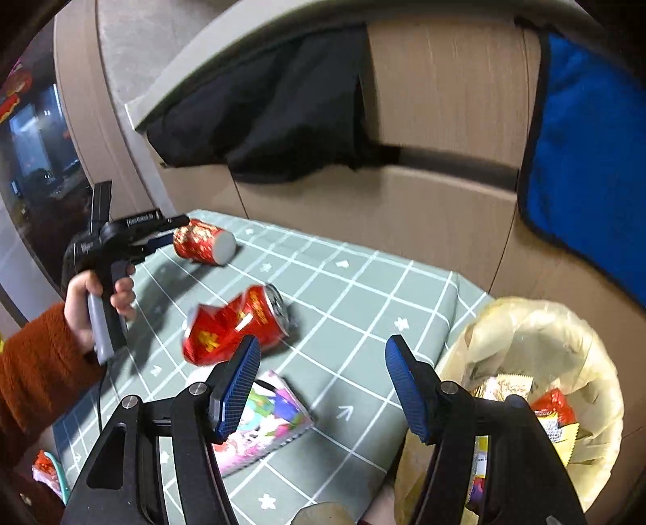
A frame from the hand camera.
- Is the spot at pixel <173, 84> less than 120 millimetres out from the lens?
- nope
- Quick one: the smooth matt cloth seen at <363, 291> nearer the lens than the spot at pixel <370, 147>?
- nope
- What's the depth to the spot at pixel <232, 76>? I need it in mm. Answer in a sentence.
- Along the camera's viewing axis, the spot at pixel <232, 76> is 236 millimetres out.
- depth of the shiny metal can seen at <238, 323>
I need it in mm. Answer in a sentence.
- The camera sees the shiny metal can seen at <238, 323> at a depth of 198 millimetres.
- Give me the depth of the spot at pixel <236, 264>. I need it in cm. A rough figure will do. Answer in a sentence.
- From where the picture was taken, the spot at pixel <236, 264> is about 34 centimetres away.
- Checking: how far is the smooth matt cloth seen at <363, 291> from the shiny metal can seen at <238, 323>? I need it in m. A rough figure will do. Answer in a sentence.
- distance from the smooth matt cloth seen at <363, 291> to the shiny metal can seen at <238, 323> is roughly 0.13 metres
